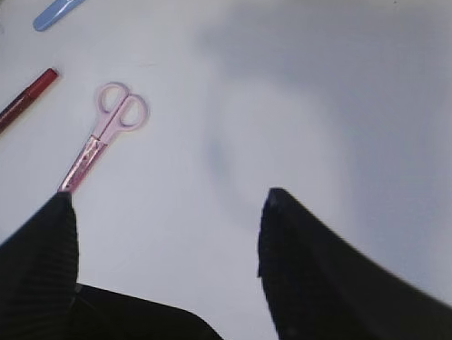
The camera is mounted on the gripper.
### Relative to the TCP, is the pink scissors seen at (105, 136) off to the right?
no

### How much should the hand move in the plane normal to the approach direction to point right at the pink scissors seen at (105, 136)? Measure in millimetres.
left: 52 / down: 123

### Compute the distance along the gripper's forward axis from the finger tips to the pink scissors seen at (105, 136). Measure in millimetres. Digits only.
272

